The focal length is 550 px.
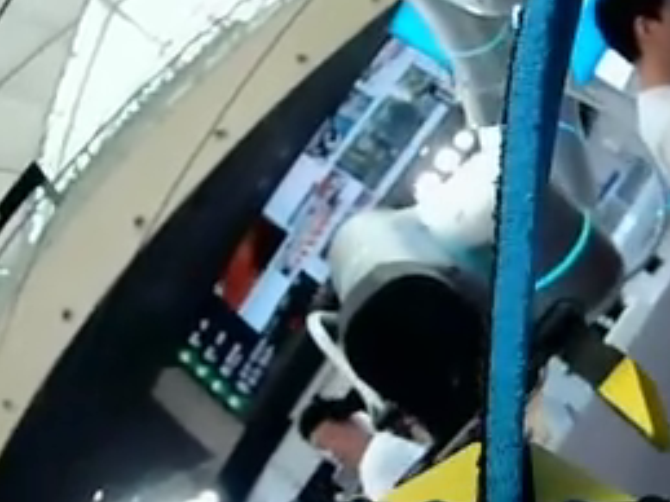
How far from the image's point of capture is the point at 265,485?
5.942 m

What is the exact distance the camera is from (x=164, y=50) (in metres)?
5.064

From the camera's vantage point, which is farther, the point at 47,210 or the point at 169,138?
the point at 169,138

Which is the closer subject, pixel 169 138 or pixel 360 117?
pixel 169 138

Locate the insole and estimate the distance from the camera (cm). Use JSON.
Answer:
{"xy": [526, 125], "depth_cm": 7.1}

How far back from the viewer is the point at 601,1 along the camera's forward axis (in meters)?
1.093

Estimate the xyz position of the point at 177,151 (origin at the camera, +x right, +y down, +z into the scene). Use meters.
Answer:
(-1.720, -1.010, 5.610)

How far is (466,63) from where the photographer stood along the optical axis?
51.1cm

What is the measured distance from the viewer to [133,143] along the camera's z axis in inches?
213.71

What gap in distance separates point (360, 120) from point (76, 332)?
13.184ft

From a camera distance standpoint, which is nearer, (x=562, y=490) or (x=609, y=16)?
(x=562, y=490)

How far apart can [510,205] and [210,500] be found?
20.741 ft

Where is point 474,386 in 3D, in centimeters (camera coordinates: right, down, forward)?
(7.1, 7.2, 27.5)

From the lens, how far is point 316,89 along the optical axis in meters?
6.245

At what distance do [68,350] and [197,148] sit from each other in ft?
8.686

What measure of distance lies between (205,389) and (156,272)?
4.623ft

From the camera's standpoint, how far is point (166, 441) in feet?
19.476

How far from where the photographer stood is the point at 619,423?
0.688 metres
